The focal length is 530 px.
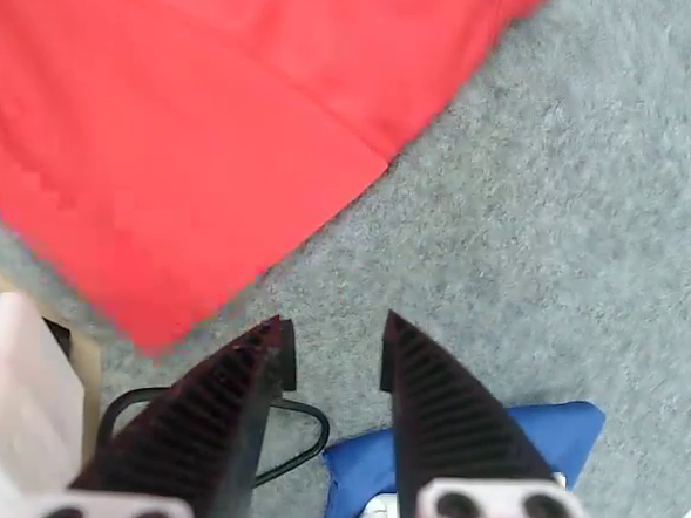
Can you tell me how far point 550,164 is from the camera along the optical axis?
239 mm

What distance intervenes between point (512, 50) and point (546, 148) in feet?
0.149

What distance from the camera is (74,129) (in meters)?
0.166

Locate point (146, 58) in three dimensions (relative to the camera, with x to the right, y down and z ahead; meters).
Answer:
(-0.063, -0.064, 0.168)

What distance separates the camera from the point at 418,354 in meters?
0.116

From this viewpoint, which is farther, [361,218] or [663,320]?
[663,320]

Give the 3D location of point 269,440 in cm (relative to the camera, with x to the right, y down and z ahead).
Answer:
(-3.2, 7.7, 22.6)

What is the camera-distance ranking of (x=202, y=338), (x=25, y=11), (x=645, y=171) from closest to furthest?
(x=25, y=11)
(x=202, y=338)
(x=645, y=171)

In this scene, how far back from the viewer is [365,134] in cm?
20.1

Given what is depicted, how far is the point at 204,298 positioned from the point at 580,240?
17.7 cm

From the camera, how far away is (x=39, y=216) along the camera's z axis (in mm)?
169

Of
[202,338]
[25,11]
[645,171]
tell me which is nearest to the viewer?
[25,11]

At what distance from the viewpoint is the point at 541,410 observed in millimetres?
265

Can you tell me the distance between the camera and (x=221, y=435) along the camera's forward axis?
92 mm

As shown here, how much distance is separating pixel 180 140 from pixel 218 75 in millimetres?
25

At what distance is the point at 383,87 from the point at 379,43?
0.049 feet

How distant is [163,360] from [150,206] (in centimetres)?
5.9

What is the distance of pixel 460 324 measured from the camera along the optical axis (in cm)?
24.7

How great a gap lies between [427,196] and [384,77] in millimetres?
51

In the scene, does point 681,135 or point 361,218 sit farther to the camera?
point 681,135

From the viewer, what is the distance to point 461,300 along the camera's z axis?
24.3 cm

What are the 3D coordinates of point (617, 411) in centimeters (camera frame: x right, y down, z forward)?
(15.6, 8.8, 31.0)

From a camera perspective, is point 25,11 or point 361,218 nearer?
point 25,11
